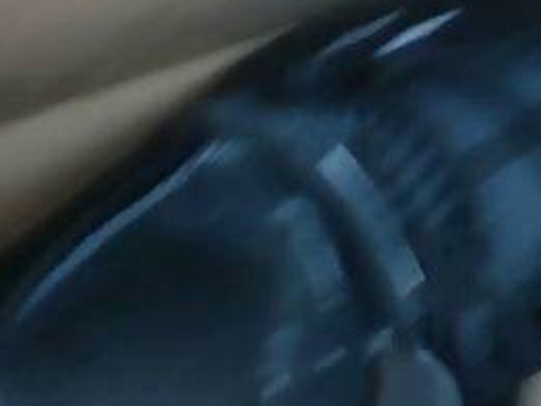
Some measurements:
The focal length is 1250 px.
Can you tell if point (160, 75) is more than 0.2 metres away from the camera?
Yes
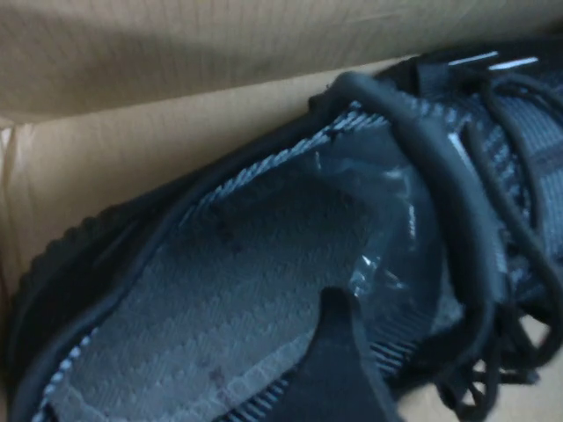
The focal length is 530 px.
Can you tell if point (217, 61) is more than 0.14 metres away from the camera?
Yes
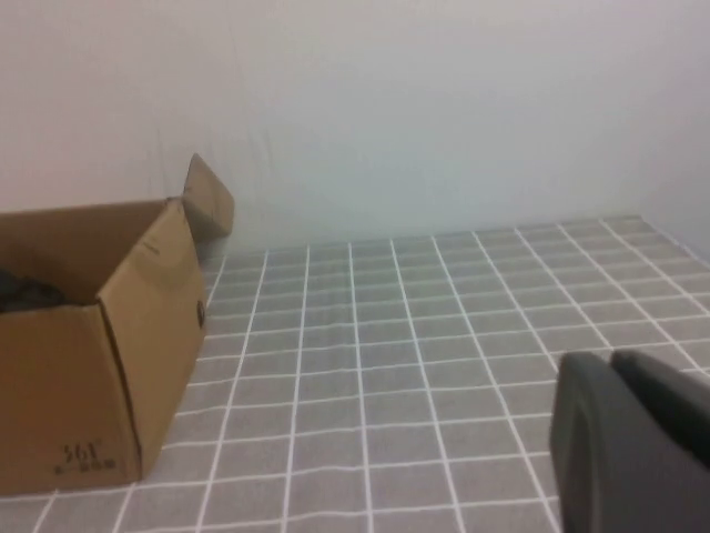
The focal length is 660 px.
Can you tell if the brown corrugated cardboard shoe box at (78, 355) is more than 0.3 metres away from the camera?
Yes
